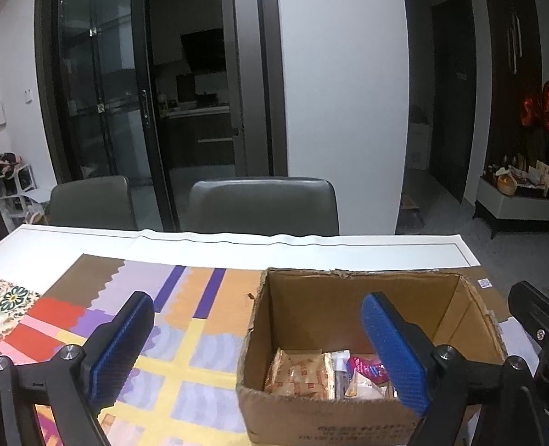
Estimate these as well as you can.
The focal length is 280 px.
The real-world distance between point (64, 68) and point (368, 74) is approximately 6.0ft.
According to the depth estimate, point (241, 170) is 5.4ft from the camera.
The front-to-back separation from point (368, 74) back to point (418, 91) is 5.8ft.
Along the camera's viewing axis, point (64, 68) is 4.1ft out.
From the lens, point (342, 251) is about 1.9ft away.
